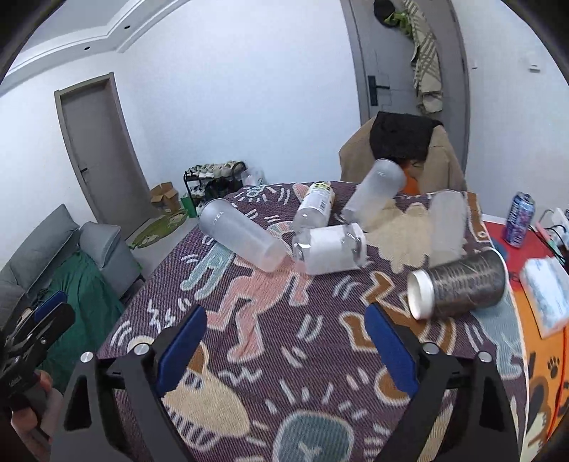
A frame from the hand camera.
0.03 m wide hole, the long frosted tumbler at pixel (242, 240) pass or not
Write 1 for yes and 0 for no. 0
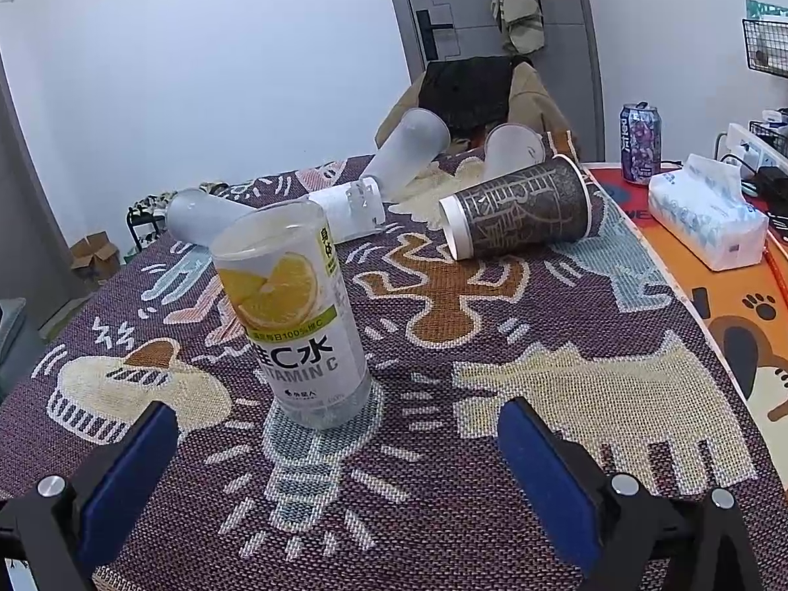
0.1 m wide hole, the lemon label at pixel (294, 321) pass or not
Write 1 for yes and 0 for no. 1
